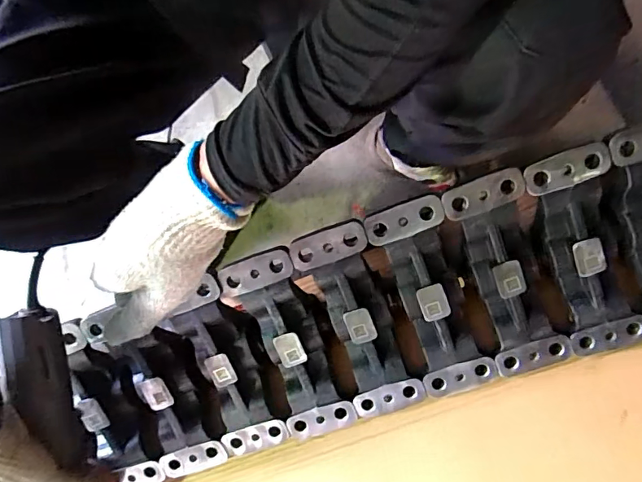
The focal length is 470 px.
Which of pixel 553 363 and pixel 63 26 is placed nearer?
pixel 63 26

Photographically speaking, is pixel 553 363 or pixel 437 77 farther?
pixel 553 363

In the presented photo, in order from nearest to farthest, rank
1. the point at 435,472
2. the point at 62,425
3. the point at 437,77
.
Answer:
the point at 437,77, the point at 62,425, the point at 435,472

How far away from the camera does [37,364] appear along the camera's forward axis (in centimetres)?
45.0

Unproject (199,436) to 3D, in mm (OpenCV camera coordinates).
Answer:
(-142, 230, 555)

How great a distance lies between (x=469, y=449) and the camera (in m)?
0.54

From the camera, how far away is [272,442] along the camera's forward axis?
55.0 centimetres

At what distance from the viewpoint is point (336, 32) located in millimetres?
258

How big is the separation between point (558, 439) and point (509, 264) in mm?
221

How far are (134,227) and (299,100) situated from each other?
13.0cm

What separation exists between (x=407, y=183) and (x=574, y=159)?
0.31 m

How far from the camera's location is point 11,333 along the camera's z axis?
17.12 inches

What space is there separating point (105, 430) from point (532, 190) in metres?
0.55

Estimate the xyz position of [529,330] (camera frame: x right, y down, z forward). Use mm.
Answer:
(230, 99, 506)

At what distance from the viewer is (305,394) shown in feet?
1.75

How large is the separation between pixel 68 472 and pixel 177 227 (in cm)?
31.7

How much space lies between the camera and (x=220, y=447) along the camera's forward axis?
0.56m

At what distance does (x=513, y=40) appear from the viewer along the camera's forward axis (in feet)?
0.89

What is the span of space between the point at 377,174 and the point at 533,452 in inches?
17.73

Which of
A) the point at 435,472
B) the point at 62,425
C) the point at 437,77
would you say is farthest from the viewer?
the point at 435,472

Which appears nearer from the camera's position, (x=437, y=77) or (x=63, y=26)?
(x=437, y=77)

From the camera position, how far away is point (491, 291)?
1.655ft

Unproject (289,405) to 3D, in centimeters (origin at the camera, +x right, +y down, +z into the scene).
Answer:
(-3.6, 19.1, 54.4)
